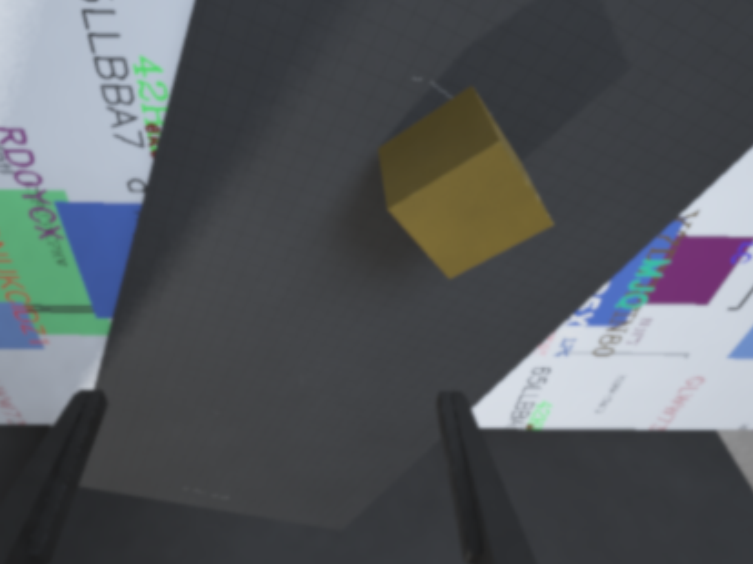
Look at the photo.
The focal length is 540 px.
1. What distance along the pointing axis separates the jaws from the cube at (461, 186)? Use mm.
87 mm
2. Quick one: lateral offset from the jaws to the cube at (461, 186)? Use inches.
right 2 in
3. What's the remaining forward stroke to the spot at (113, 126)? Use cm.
13 cm
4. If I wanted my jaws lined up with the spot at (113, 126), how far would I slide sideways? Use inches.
left 3 in
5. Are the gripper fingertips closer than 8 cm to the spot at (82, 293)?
no
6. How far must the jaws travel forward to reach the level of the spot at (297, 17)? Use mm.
128 mm
